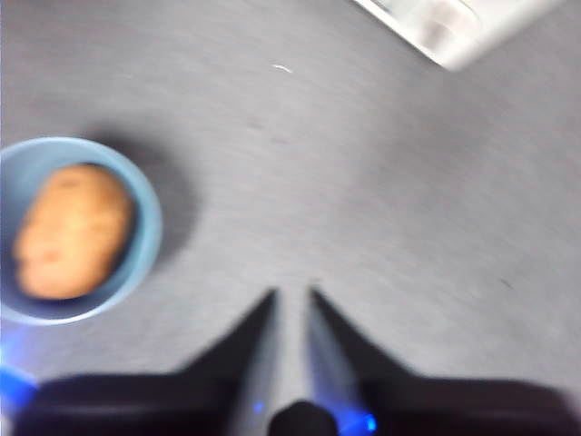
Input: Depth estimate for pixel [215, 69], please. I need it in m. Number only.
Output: 0.341
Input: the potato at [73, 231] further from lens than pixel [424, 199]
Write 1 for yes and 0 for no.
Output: 0
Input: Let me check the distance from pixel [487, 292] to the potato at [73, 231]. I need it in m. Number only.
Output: 0.344
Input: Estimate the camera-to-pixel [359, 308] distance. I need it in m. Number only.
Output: 0.358
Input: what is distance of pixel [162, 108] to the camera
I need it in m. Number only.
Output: 0.333
